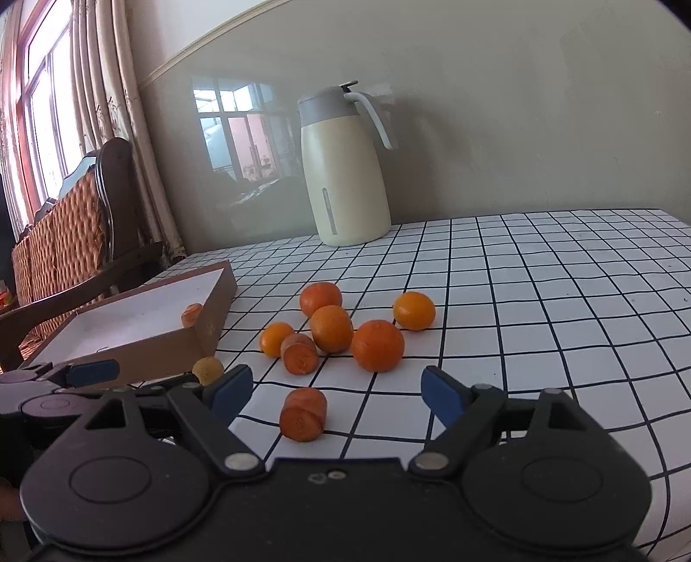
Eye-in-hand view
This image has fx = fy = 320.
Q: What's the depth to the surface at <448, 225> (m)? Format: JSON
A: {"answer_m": 0.520}
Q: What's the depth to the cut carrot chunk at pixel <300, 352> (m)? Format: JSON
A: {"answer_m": 0.243}
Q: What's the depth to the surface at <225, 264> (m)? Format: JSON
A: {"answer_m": 0.456}
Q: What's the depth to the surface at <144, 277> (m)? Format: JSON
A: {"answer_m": 0.754}
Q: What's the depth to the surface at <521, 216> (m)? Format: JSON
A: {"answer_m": 0.489}
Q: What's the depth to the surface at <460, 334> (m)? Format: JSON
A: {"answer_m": 0.250}
